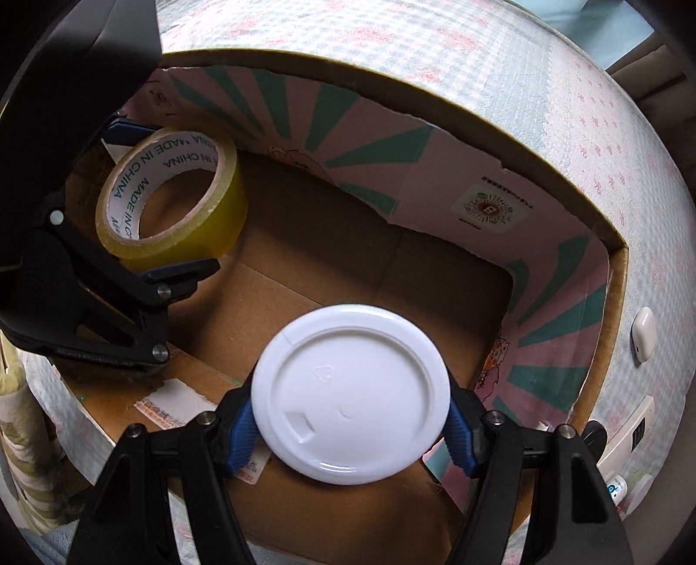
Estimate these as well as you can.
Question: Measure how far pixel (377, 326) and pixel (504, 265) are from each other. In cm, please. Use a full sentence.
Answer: Measured in 3D, the distance from pixel (377, 326) to pixel (504, 265) is 10.4 cm.

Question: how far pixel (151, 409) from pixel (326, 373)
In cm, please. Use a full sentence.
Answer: The segment joining pixel (151, 409) and pixel (326, 373) has a length of 8.6 cm.

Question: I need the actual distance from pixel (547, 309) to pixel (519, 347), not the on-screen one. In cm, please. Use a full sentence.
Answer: The actual distance between pixel (547, 309) and pixel (519, 347) is close to 2.6 cm.

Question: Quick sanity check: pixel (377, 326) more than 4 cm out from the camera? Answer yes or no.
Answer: yes

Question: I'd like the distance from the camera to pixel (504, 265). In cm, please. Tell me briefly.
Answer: Pixel (504, 265) has a depth from the camera of 14.3 cm.

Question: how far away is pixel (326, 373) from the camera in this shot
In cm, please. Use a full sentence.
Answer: From the look of it, pixel (326, 373) is 8.8 cm from the camera.

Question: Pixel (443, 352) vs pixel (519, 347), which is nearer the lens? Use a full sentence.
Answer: Of pixel (443, 352) and pixel (519, 347), the one in front from the camera's view is pixel (519, 347).

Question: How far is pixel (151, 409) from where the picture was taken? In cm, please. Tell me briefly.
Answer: In camera coordinates, pixel (151, 409) has a depth of 8.9 cm.

